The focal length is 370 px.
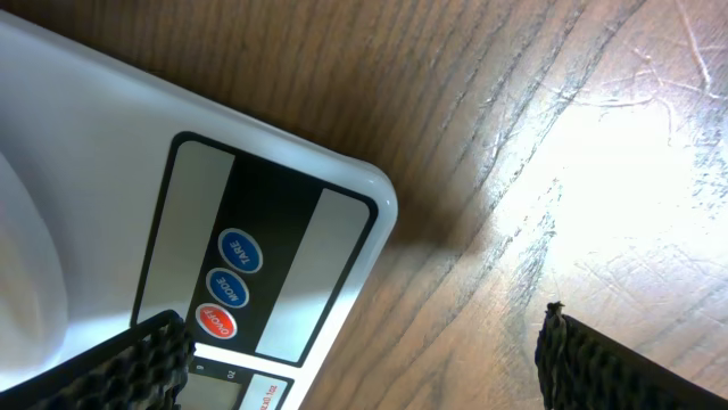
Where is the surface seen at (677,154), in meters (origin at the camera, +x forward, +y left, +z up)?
(0.110, -0.093, 0.015)

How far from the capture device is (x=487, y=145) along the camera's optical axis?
11.0cm

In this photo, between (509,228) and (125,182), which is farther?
(509,228)

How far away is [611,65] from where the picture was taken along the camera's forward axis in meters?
0.101

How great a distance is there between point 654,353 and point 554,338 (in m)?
0.081

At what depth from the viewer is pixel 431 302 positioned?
0.133m

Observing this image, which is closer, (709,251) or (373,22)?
(373,22)

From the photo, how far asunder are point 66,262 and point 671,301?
19.5 centimetres

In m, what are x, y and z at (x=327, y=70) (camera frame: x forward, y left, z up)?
(0.103, 0.011, 0.038)

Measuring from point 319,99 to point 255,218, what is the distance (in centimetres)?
3.8

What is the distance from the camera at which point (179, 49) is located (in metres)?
0.102

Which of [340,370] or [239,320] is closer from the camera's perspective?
[239,320]

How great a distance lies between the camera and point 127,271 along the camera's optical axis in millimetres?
105

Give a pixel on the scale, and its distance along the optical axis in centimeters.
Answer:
(114, 171), 9.3 centimeters

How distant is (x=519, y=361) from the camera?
14.3 centimetres

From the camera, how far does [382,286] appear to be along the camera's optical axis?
13.1cm

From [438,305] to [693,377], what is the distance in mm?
106

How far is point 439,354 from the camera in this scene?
0.468ft
